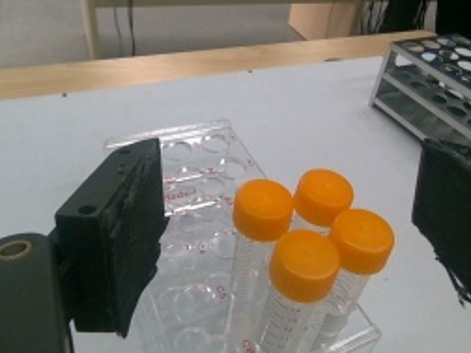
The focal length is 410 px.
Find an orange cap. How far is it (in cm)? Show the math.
Location: (305, 260)
Edge pixels: (292, 299), (315, 232)
Apparent span = sqrt((315 - 292)**2 + (299 - 232)**2) = 71 px
Real span ~ 2.2 cm
Depth = focal length * real span / apparent span = 410 * 2.2 / 71 = 12.7 cm
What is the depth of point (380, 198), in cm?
32.7
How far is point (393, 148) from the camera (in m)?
0.382
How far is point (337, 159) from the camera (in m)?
0.359
